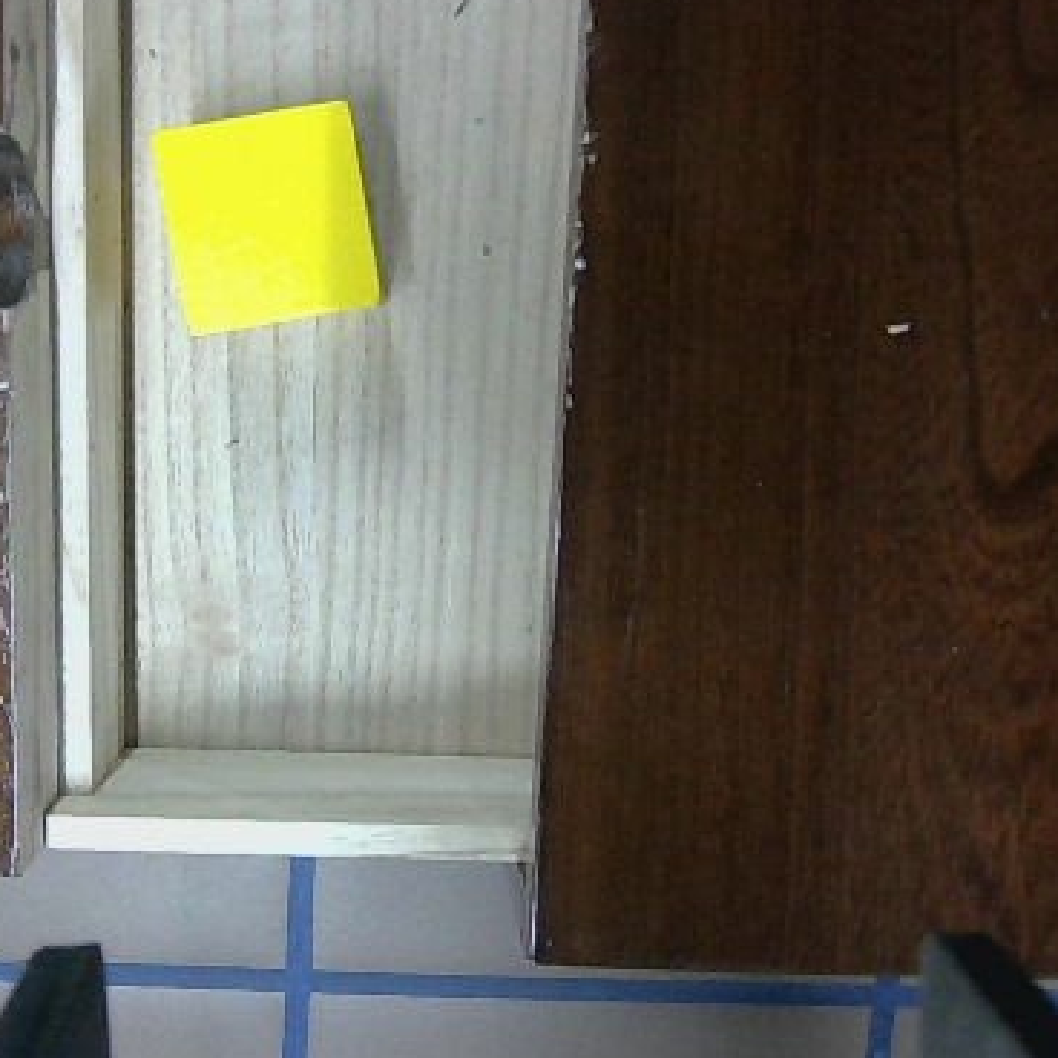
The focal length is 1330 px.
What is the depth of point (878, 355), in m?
0.294
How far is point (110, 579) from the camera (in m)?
0.374
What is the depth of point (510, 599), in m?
0.391
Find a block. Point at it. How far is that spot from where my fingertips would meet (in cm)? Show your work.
Where the fingertips would meet: at (505, 969), depth ≈ 16.0 cm
Block: at (268, 228), depth ≈ 32.6 cm
Ahead = object depth - fingertip depth = 32.6 - 16.0 = 16.6 cm
Right of the fingertips ≈ -4.5 cm
Down from the fingertips ≈ -12.2 cm
Distance = √(ahead² + right² + down²) = √(16.6² + (-4.5)² + (-12.2)²) = 21.1 cm
